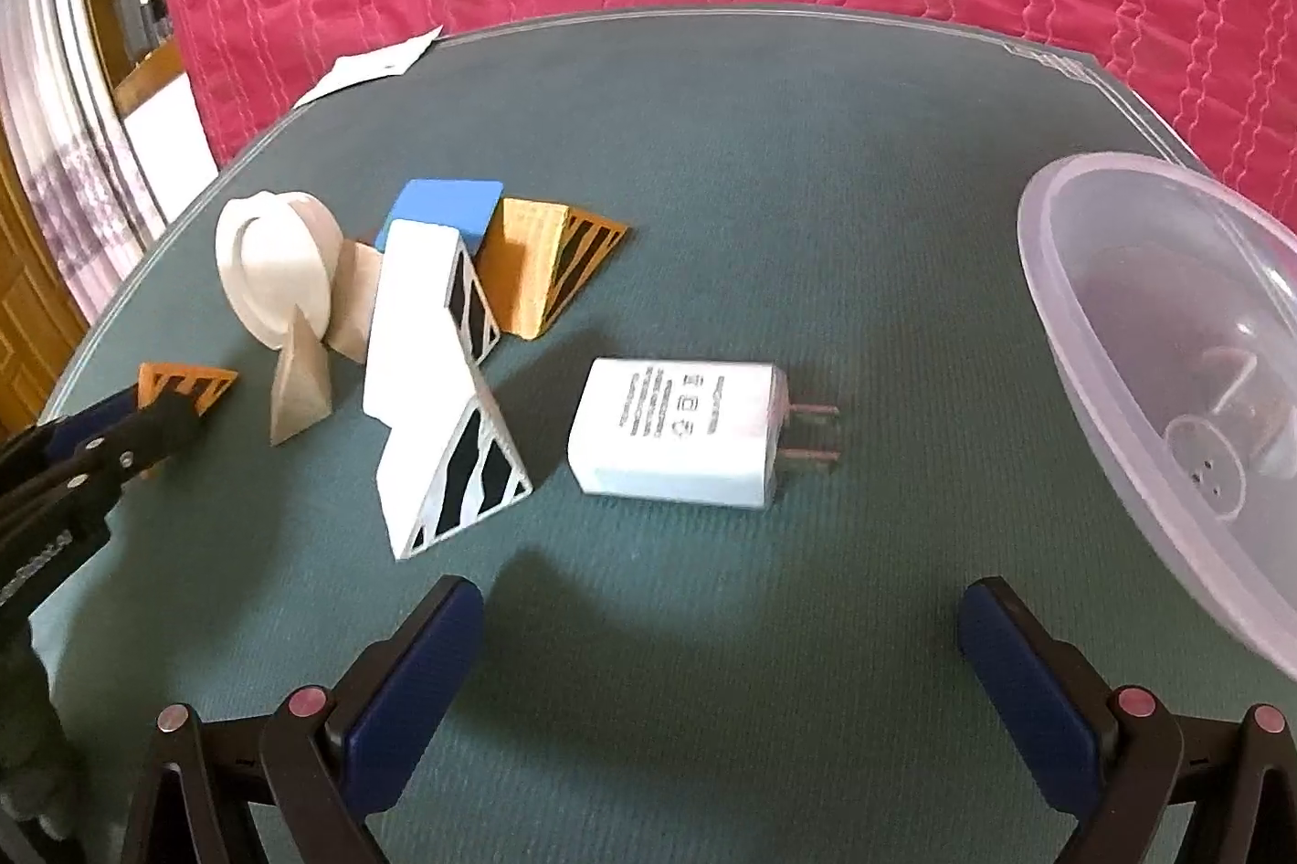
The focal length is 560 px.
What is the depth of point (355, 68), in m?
0.391
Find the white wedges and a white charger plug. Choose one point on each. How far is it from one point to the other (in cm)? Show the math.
White wedges: pixel (436, 437), depth ≈ 11.3 cm
White charger plug: pixel (673, 431), depth ≈ 11.6 cm
Difference across the image ≈ 5.3 cm
Depth difference = 11.6 − 11.3 = 0.3 cm
Total distance = √(difference across the image² + depth difference²) = √(5.3² + 0.3²) = 5.3 cm
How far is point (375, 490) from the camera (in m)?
0.133
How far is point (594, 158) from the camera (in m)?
0.229
